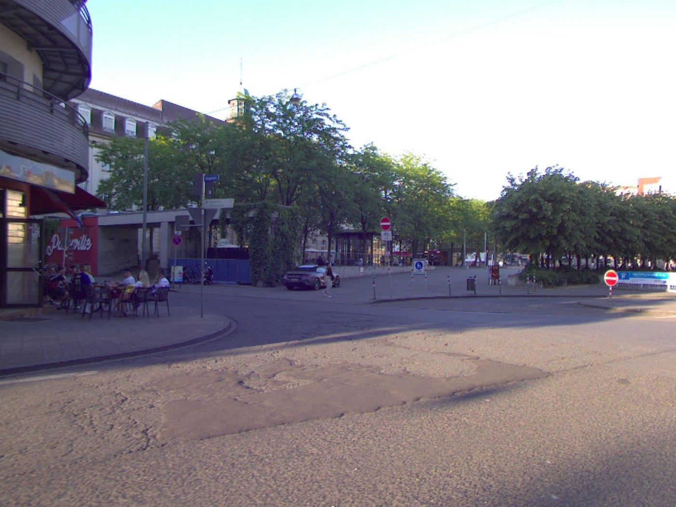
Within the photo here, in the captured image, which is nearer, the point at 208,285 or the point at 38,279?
the point at 38,279

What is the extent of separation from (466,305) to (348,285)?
387 inches

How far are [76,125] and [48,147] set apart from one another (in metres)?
1.63

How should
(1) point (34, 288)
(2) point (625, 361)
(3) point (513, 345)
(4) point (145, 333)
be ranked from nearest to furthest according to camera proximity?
(2) point (625, 361) < (3) point (513, 345) < (4) point (145, 333) < (1) point (34, 288)

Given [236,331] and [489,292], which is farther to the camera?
[489,292]

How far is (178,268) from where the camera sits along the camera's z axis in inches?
1053

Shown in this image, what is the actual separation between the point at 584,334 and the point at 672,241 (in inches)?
1555

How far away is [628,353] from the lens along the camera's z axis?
7948mm

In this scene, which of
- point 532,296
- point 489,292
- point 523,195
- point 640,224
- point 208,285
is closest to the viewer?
point 532,296

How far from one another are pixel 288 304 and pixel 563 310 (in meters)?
8.87

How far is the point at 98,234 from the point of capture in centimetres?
3855

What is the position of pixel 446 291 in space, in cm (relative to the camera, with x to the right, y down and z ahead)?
(522, 179, 2362)

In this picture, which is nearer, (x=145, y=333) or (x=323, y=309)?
(x=145, y=333)

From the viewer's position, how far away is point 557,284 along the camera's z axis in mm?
29055

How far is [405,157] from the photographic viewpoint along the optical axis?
178 feet

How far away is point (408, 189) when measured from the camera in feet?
190

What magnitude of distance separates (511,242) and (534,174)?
16.0 feet

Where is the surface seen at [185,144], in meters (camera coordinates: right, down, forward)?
(-14.51, -9.91, 43.68)

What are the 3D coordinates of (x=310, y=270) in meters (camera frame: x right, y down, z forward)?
(-1.65, 0.93, 26.86)

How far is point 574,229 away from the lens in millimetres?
30612

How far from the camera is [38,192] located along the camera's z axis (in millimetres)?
15040

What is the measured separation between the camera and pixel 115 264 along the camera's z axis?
39.9 m

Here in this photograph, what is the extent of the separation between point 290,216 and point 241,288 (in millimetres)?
7725
